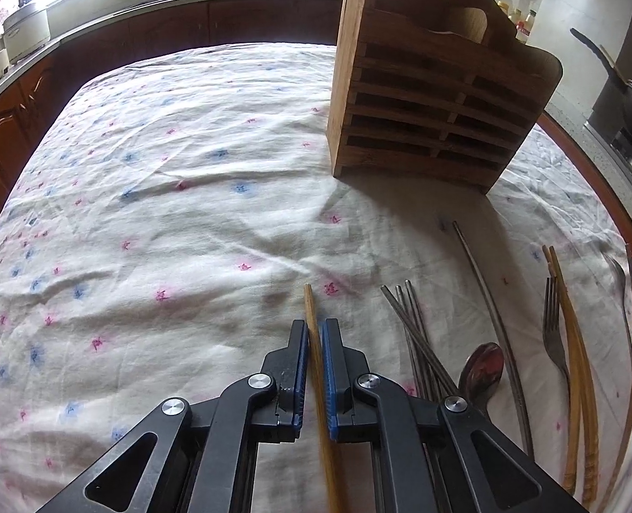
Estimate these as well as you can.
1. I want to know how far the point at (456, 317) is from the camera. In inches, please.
About 5.6 in from the camera.
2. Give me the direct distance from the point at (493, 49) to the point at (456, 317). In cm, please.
That's roughly 15.8 cm.
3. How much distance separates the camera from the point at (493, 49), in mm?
Close to 103 mm.
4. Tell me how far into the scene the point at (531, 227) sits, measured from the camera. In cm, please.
The point at (531, 227) sits about 19.6 cm away.
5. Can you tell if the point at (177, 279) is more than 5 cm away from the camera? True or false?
true
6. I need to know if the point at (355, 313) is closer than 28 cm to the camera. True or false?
true
